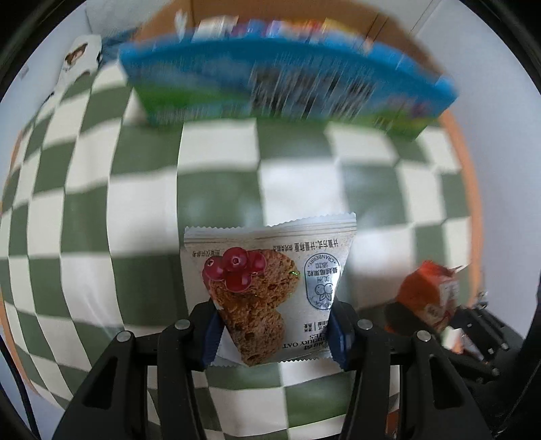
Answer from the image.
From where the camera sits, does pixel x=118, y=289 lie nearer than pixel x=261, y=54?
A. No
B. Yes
A.
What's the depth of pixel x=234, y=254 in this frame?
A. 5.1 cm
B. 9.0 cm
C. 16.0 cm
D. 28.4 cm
B.
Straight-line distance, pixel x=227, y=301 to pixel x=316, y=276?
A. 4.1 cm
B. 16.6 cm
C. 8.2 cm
A.
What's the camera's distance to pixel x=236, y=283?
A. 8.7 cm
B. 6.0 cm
A.
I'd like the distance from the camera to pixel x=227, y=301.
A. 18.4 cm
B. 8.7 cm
B.
